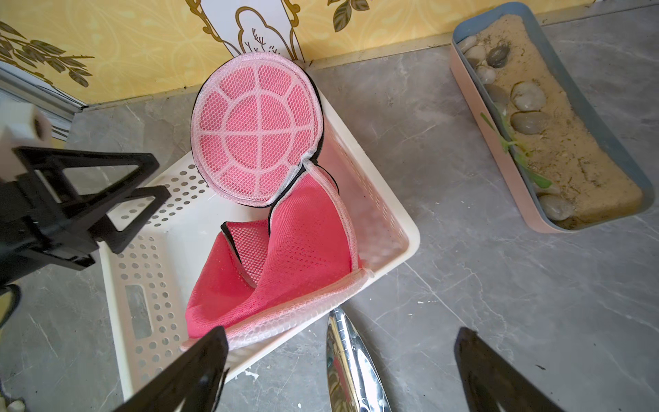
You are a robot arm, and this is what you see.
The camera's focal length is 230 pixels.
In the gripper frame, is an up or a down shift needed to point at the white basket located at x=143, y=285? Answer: down
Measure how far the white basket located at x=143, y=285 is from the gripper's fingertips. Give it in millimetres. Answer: 351 mm
